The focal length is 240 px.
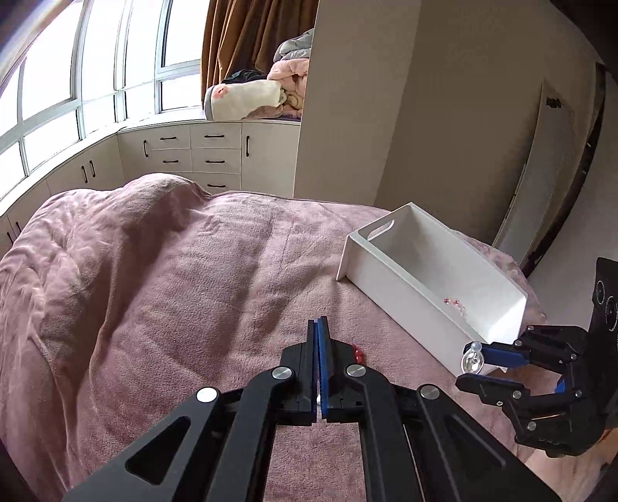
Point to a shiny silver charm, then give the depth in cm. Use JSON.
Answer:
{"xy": [472, 361], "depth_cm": 14.0}

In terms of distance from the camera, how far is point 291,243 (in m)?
0.434

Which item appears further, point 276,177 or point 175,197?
point 276,177

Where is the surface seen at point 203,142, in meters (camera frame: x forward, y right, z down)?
(1.204, -0.659, -0.758)

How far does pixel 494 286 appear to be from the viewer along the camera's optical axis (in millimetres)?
323

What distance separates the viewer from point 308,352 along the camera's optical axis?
0.096 metres

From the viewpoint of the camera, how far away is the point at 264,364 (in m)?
0.282

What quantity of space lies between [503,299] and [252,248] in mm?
466

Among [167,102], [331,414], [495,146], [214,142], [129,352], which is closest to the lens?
[331,414]

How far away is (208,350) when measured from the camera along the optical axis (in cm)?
27.5

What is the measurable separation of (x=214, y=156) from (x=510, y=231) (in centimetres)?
187.7

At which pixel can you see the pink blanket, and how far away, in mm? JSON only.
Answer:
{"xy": [162, 278], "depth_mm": 323}

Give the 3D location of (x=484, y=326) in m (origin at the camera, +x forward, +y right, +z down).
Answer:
(0.353, 0.328, 0.115)

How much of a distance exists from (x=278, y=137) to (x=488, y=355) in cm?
133.2

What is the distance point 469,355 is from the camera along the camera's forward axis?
143 millimetres

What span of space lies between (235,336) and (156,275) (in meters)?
0.170

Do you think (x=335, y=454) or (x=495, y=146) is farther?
(x=495, y=146)

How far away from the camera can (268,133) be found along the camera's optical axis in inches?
45.56

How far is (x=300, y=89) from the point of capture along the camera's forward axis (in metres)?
1.050
